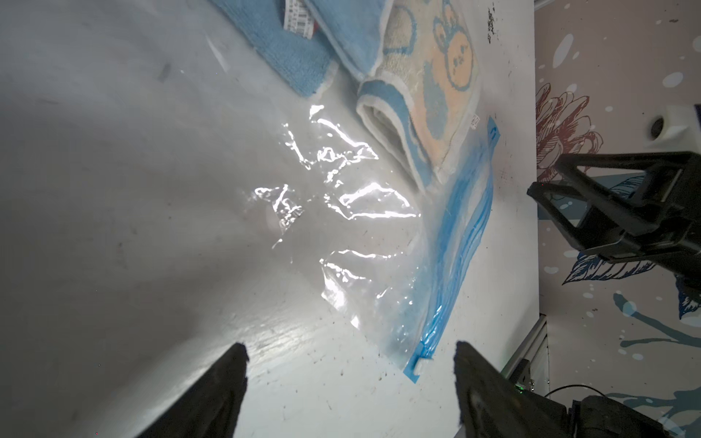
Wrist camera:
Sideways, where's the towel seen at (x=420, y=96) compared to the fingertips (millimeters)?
50 mm to the right
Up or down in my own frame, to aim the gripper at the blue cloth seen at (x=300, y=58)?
up
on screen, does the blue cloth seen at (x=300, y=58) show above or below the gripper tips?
above
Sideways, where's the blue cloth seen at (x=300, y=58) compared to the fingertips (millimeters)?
27 mm to the left
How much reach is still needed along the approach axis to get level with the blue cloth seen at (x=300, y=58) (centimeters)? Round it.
around 10 cm
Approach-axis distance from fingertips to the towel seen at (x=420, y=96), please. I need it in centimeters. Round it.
around 13 cm
